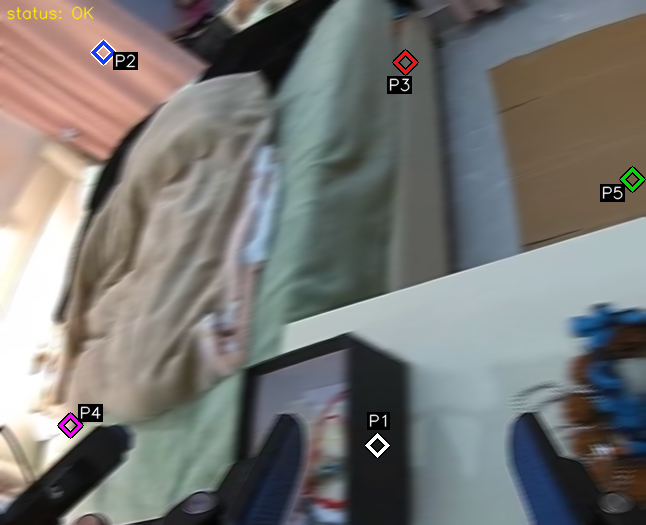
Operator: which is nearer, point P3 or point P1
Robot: point P1
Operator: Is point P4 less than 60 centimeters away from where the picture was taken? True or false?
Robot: false
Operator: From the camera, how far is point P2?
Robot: 156.3 centimeters
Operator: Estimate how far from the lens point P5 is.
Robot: 60.8 centimeters
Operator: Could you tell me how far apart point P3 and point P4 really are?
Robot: 139.7 centimeters
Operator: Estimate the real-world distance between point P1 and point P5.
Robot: 73.1 centimeters
